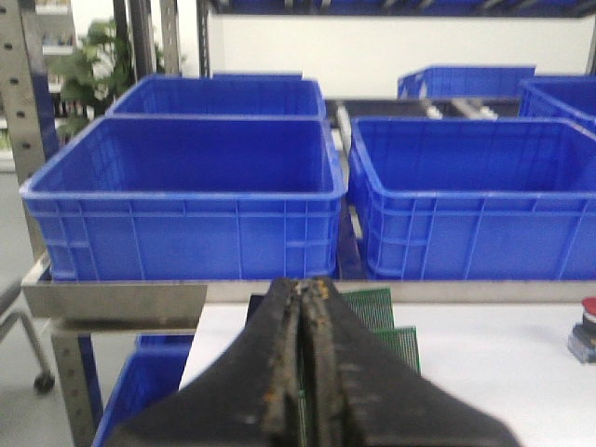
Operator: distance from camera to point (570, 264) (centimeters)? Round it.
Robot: Looks like 67cm.
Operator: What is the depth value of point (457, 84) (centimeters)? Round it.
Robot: 179cm.
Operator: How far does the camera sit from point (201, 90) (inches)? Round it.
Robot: The camera is 45in from point (201, 90).
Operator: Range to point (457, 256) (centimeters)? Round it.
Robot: Looks like 66cm.
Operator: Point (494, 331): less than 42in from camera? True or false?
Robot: true
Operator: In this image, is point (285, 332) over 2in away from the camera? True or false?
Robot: true
